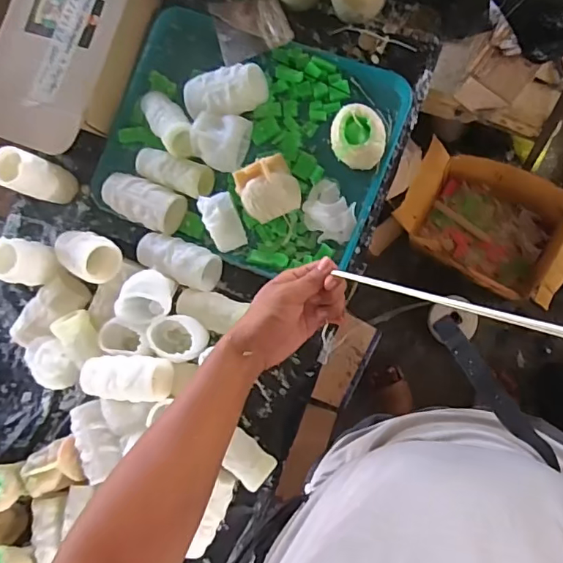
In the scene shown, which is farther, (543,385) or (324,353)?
(543,385)

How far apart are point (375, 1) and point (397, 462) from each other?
2.053 ft

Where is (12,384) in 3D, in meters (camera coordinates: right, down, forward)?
(-0.423, 0.168, 0.870)

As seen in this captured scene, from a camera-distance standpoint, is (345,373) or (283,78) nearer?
(283,78)

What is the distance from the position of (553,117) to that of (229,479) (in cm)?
89.8

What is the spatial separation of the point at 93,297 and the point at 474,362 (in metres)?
0.58

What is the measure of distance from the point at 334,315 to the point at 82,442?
46.4cm

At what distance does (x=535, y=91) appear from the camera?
955 mm

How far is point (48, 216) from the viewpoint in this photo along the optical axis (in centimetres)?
89.2

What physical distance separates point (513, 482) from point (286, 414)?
436 mm

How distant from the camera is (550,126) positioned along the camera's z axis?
3.129ft

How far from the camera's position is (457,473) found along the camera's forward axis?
0.34 m

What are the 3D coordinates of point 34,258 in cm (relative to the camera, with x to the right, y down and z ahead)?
(-34.9, -3.1, 78.8)

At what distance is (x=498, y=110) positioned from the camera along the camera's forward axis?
3.184 ft

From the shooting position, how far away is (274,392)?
2.433ft

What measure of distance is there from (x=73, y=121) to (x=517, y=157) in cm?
102.8

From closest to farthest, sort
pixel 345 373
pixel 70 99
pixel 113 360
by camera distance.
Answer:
pixel 113 360
pixel 70 99
pixel 345 373

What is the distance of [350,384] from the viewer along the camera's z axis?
1214 millimetres

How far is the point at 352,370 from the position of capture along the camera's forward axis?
1.21 m

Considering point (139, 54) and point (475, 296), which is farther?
point (475, 296)

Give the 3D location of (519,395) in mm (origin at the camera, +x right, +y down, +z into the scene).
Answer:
(630, 302, 1219)

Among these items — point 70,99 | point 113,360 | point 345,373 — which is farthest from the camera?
point 345,373

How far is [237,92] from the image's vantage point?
73.3 centimetres
